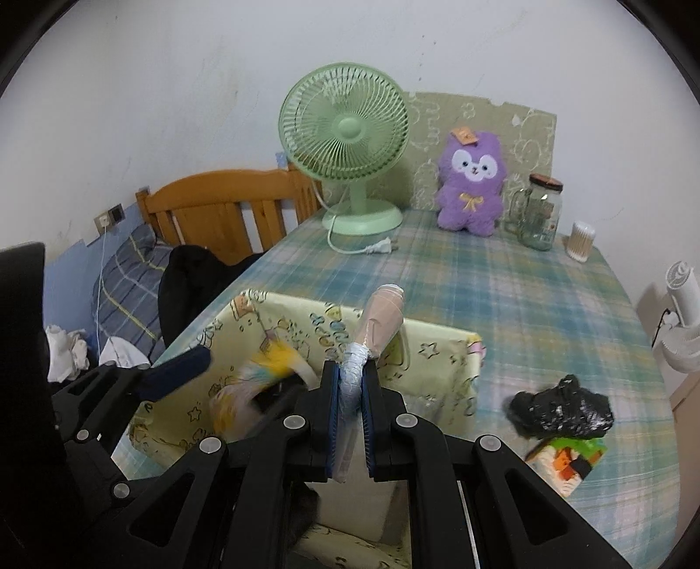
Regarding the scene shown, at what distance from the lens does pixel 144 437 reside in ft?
0.407

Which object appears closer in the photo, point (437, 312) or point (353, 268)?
point (437, 312)

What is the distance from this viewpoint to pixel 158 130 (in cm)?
67.4

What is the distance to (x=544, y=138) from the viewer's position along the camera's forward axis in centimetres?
37.3

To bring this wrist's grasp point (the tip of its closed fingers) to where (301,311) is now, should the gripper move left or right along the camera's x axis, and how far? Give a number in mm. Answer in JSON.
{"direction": "left", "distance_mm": 36}

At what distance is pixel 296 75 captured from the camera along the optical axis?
0.467 m

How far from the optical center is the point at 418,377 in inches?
7.72

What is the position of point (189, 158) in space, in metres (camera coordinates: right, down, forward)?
(-0.544, -0.491, 0.715)

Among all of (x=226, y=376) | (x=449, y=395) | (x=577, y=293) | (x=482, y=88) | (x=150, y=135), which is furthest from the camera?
(x=150, y=135)

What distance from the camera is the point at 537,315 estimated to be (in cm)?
29.6

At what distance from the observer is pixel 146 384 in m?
0.110

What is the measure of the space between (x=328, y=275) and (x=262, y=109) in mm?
520

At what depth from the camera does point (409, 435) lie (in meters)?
0.071

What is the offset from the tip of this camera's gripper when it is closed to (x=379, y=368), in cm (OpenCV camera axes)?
(2.4, 1.6, 7.7)

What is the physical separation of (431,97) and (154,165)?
103.9 cm

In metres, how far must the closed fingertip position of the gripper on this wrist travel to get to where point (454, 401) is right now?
0.069

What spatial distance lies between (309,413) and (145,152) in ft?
4.124

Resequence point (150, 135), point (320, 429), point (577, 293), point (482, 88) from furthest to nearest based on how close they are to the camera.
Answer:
1. point (150, 135)
2. point (482, 88)
3. point (577, 293)
4. point (320, 429)

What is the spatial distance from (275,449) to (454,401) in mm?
119

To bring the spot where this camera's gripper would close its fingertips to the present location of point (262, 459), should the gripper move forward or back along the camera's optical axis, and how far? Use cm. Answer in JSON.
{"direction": "back", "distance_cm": 6.9}

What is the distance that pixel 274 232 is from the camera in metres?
0.770

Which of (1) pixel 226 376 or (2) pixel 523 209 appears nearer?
(1) pixel 226 376

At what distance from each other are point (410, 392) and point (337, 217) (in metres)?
0.415

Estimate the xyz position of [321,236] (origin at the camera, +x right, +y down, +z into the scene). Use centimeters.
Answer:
(-5.1, -12.7, 51.6)

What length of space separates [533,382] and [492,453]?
0.229 metres

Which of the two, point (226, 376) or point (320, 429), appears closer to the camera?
point (320, 429)

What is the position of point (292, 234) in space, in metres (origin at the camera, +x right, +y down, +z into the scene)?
(-0.114, -0.138, 0.539)
